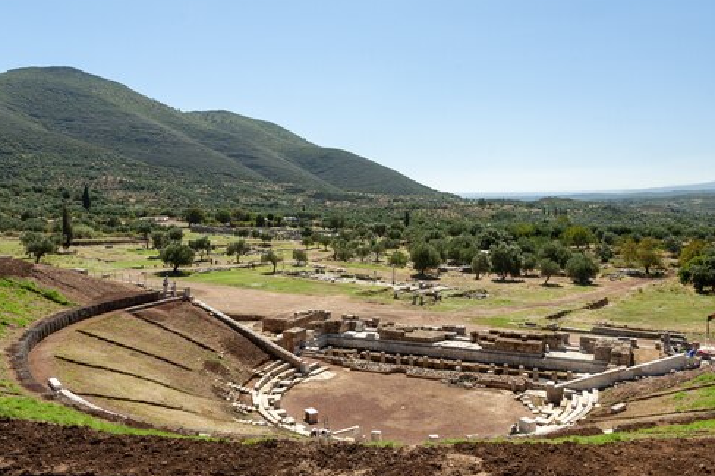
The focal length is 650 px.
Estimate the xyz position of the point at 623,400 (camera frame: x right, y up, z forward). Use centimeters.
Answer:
(1379, -845, 3342)

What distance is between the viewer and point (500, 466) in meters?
17.0

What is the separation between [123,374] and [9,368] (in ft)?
17.7

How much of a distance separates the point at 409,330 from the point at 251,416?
60.0ft

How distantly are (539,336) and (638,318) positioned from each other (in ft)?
63.9

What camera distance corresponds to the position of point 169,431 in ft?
73.0

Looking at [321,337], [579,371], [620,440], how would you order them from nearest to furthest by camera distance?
[620,440] < [579,371] < [321,337]

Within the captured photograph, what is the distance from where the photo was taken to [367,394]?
1497 inches

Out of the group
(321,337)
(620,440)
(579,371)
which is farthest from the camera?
(321,337)

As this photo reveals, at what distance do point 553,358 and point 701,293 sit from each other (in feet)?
139

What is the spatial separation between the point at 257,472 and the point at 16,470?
18.7 feet

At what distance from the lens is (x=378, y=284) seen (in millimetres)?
79721

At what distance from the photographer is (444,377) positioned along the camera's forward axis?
4126 cm

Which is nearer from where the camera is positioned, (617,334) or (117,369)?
(117,369)

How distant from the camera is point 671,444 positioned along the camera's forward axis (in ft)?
60.4

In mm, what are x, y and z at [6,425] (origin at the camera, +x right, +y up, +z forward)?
(-9855, -5281, 18833)

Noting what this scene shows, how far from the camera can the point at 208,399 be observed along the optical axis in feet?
111

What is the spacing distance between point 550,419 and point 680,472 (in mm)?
16325

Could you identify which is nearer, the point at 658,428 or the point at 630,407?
the point at 658,428

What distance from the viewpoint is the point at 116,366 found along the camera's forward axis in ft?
107

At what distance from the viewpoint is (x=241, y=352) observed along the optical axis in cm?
4235

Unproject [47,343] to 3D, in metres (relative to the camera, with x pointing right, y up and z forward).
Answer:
(-15.48, -5.29, 33.42)

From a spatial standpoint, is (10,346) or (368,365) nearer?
(10,346)
